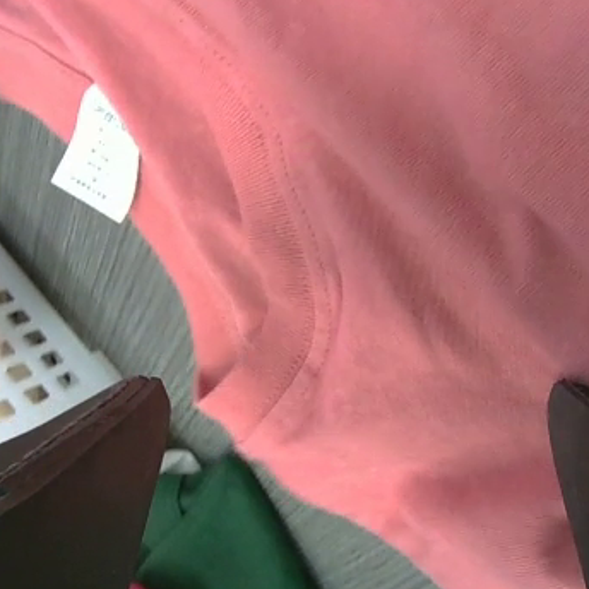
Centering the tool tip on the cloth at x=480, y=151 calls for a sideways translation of 2.5 cm to the right.
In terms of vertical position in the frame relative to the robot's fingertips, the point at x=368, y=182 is further up.
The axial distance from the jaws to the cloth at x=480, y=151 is 3.1 cm.
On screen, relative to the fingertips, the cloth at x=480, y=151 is higher.
